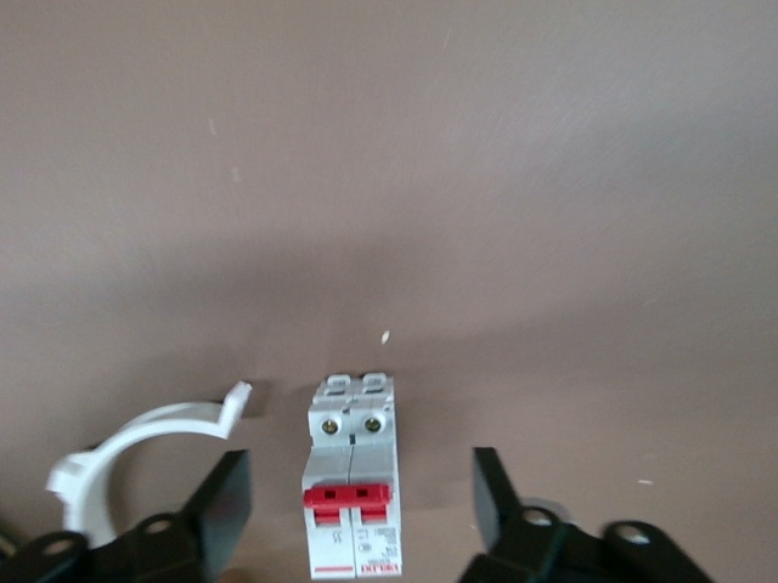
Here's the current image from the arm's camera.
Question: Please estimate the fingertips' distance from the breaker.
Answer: approx. 1.5cm

